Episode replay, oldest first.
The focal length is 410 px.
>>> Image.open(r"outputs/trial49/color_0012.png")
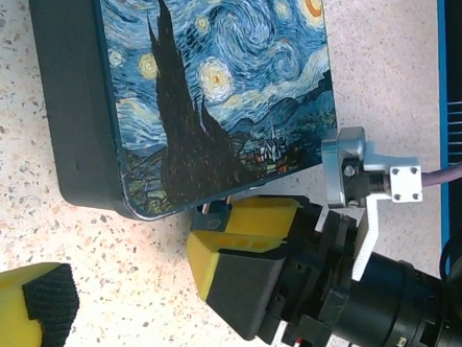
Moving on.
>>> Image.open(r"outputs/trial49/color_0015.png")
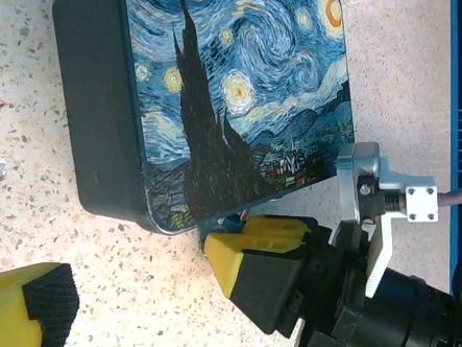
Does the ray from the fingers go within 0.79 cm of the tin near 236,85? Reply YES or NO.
NO
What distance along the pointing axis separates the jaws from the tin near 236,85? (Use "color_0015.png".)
13.2 cm
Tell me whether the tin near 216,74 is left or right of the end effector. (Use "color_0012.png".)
left
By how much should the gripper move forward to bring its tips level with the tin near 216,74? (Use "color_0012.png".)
13.6 cm
